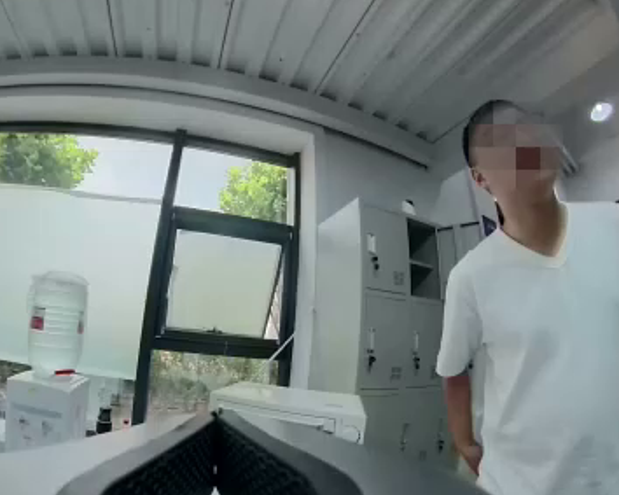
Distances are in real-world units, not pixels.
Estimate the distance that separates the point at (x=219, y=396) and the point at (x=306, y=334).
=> 0.93 m
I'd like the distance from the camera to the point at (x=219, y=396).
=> 0.63 m
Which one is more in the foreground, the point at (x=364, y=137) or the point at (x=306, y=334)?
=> the point at (x=306, y=334)
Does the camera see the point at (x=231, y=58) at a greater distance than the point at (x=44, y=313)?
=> yes
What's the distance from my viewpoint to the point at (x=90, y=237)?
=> 1.31 m
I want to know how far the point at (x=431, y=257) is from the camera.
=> 1.58 m
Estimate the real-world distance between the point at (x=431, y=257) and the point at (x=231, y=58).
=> 1.74 m
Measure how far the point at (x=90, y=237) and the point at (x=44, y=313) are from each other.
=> 0.79 m
